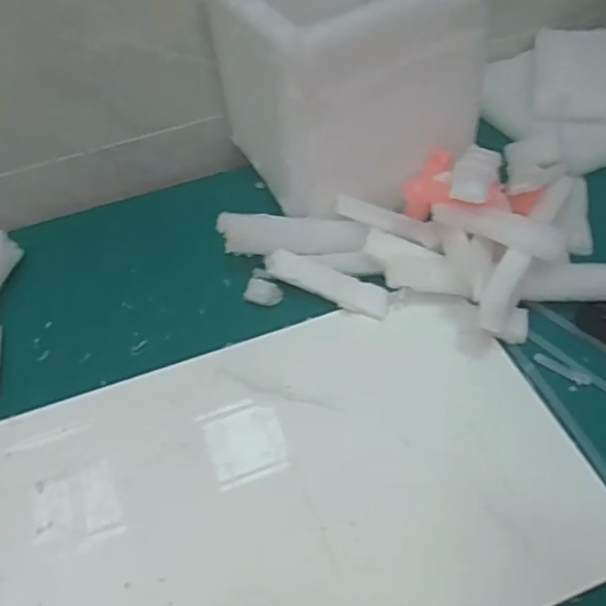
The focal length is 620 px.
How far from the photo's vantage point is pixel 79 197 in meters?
0.754

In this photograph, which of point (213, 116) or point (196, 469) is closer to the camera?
point (196, 469)

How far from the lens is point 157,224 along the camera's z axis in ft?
2.339

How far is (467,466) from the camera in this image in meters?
0.485

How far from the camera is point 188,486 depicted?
19.27 inches

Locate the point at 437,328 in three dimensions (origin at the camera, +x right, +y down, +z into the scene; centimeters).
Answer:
(12.6, 2.4, 57.3)

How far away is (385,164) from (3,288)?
0.412 meters

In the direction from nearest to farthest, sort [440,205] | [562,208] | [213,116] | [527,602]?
[527,602], [440,205], [562,208], [213,116]

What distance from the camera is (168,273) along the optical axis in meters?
0.666

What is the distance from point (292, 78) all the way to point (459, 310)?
25.8 cm

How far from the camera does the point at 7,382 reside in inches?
22.81

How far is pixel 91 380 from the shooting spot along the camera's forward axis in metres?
0.576

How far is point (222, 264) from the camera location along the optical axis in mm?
661

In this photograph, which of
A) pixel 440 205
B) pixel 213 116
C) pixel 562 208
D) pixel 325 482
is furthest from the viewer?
pixel 213 116

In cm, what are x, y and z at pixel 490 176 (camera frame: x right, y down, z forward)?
(16.9, -11.4, 55.5)

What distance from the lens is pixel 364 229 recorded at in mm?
606

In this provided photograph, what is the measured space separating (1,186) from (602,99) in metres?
0.707

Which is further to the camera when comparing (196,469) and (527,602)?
(196,469)

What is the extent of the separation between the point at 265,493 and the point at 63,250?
37.4 cm

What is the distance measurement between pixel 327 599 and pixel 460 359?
9.24 inches

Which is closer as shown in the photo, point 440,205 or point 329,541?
point 329,541

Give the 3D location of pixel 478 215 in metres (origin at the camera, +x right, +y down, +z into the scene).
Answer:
(0.154, -0.077, 0.540)

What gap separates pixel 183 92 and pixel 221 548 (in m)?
0.527
